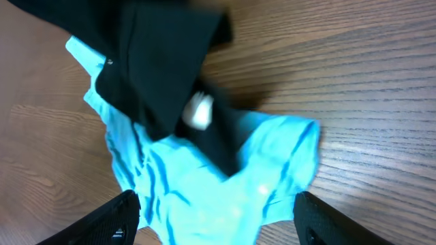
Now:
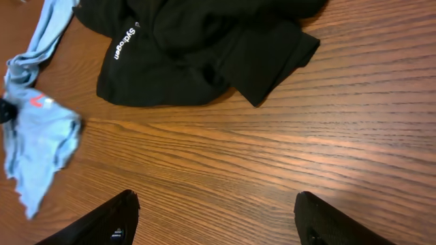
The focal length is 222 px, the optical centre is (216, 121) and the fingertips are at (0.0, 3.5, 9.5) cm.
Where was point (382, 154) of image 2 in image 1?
[413, 164]
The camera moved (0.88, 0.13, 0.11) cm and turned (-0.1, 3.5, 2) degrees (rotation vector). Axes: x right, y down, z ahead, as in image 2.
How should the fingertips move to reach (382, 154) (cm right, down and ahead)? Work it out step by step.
Match in image 1: (413, 164)
Lens distortion: small
Corrected for the turn = (413, 164) rotated by (0.1, -3.5, -2) degrees = (391, 155)
Disparity in x = 391 - 382 = 9 px, too small to triangulate
Depth ≈ 18.5 cm
Right of the camera ≈ 14.1 cm
Down from the camera ≈ 2.8 cm
From the fingertips = (right, down, depth) - fingertips = (14.1, 2.8, 18.5) - (0.0, 3.5, 9.5) = (14.1, -0.7, 9.0) cm
Would closing now pinch that exact spot? no
